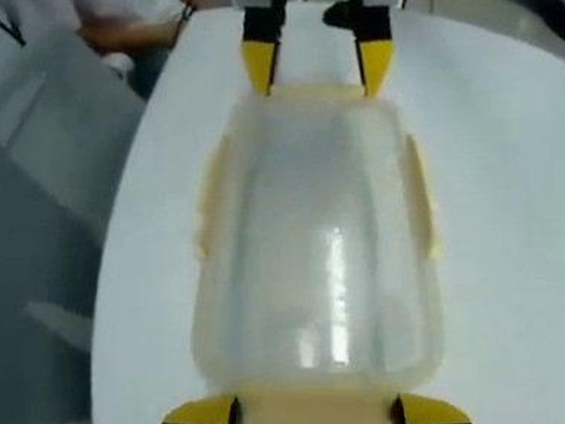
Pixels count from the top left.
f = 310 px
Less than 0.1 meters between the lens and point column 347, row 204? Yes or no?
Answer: no
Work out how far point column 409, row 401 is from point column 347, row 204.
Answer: around 0.139 meters
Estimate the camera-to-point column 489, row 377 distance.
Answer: around 0.179 meters
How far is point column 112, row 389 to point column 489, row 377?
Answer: around 0.298 meters
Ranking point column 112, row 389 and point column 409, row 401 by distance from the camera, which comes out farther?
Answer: point column 112, row 389
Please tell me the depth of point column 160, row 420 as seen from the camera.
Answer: around 0.180 meters
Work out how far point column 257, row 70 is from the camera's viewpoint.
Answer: around 0.191 meters
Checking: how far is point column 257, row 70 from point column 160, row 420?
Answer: around 0.254 meters
